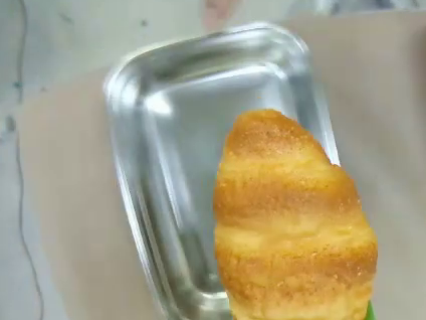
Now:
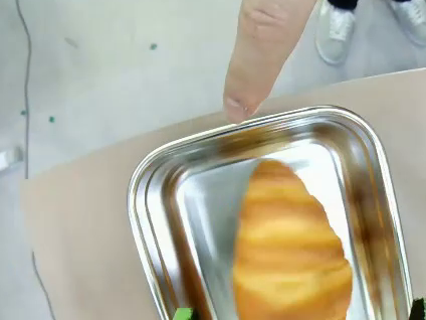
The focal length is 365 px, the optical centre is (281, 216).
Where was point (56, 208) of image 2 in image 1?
[47, 125]
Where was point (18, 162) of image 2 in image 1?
[10, 132]
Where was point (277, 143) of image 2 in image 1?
[232, 61]
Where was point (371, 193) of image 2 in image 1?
[305, 101]
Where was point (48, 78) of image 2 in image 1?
[42, 52]
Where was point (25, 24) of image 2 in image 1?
[22, 0]
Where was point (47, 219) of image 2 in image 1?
[38, 135]
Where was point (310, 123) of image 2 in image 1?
[255, 42]
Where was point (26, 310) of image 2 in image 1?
[11, 279]
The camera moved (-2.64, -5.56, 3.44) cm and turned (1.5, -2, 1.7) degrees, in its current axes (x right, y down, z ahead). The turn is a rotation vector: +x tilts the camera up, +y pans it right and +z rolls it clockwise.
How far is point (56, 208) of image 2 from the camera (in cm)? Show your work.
In image 1: (47, 125)
Lens distortion: too large to triangulate
Depth by eye ≈ 22.0 cm
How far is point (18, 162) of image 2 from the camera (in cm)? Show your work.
In image 1: (10, 132)
Lens distortion: too large to triangulate
Depth by eye ≈ 103.9 cm
